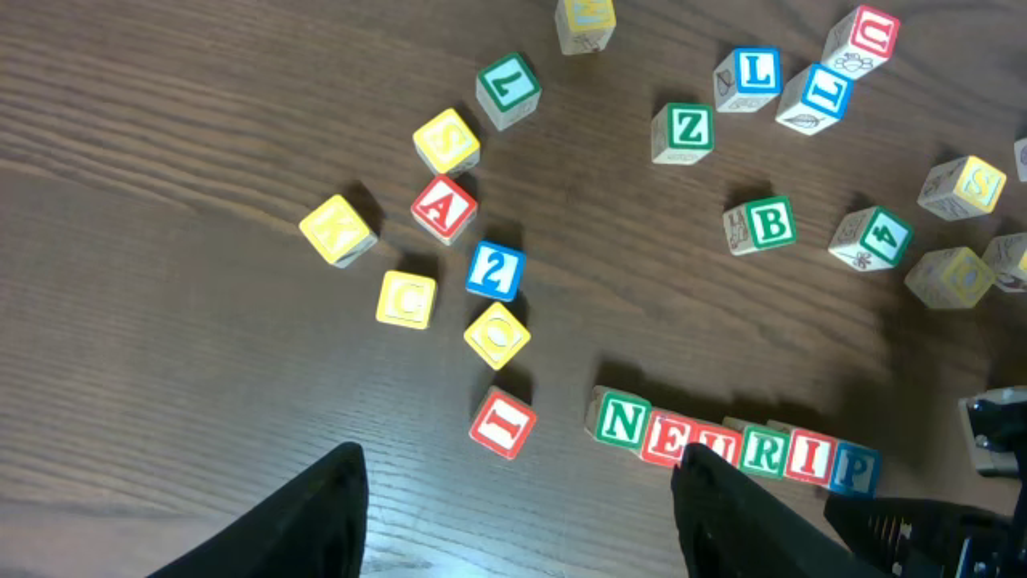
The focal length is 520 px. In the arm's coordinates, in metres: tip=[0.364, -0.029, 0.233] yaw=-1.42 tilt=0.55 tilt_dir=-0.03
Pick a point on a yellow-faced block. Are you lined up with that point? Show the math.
Yellow-faced block: at (498, 336)
Where the gripper would land: (472, 375)
Offset right in the image ≈ 0.014 m
Offset up in the image ≈ 0.025 m
Image right, in the arm's axes = (cos(yaw), sin(yaw)) = (cos(-1.42), sin(-1.42)) = (0.150, -0.989)
Image up, in the arm's axes = (-sin(yaw), cos(yaw)) = (0.989, 0.150)
Move = offset right · image right + offset up · image up = 0.014 · (0.150, -0.989) + 0.025 · (0.989, 0.150) = (0.027, -0.010) m
Target = tip + move = (0.364, -0.029) + (0.027, -0.010) = (0.391, -0.039) m
Distance to move = √(0.027² + (-0.010)²) = 0.029 m
Lined up (within 0.02 m)? 0.029 ≥ 0.02, so no
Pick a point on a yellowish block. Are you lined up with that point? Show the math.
Yellowish block: at (446, 143)
Where the gripper would land: (472, 375)
Offset right in the image ≈ -0.019 m
Offset up in the image ≈ 0.139 m
Image right, in the arm's axes = (cos(yaw), sin(yaw)) = (cos(-1.42), sin(-1.42)) = (0.150, -0.989)
Image up, in the arm's axes = (-sin(yaw), cos(yaw)) = (0.989, 0.150)
Move = offset right · image right + offset up · image up = -0.019 · (0.150, -0.989) + 0.139 · (0.989, 0.150) = (0.135, 0.040) m
Target = tip + move = (0.364, -0.029) + (0.135, 0.040) = (0.499, 0.011) m
Distance to move = √(0.135² + 0.040²) = 0.141 m
Lined up (within 0.02 m)? 0.141 ≥ 0.02, so no
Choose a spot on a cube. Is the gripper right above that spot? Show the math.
Cube: at (872, 240)
Where the gripper would land: (472, 375)
Offset right in the image ≈ 0.252 m
Offset up in the image ≈ 0.089 m
Image right, in the arm's axes = (cos(yaw), sin(yaw)) = (cos(-1.42), sin(-1.42)) = (0.150, -0.989)
Image up, in the arm's axes = (-sin(yaw), cos(yaw)) = (0.989, 0.150)
Move = offset right · image right + offset up · image up = 0.252 · (0.150, -0.989) + 0.089 · (0.989, 0.150) = (0.126, -0.236) m
Target = tip + move = (0.364, -0.029) + (0.126, -0.236) = (0.490, -0.265) m
Distance to move = √(0.126² + (-0.236)²) = 0.268 m
Lined up (within 0.02 m)? 0.268 ≥ 0.02, so no
